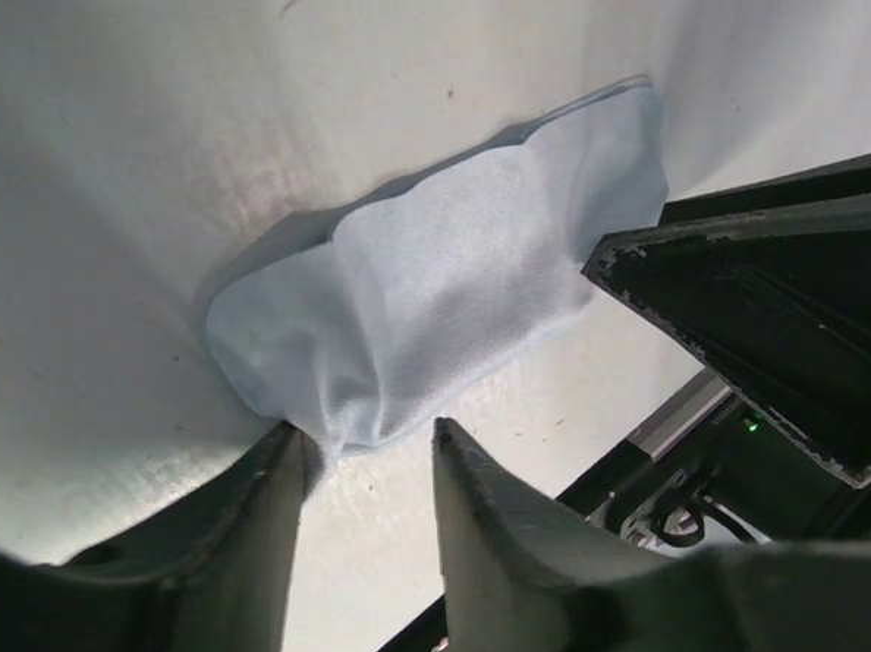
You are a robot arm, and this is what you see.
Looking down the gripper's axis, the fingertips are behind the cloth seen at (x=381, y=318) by 17 mm.
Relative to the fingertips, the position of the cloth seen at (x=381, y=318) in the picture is higher.
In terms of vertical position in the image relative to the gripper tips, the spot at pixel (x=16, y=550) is further down.
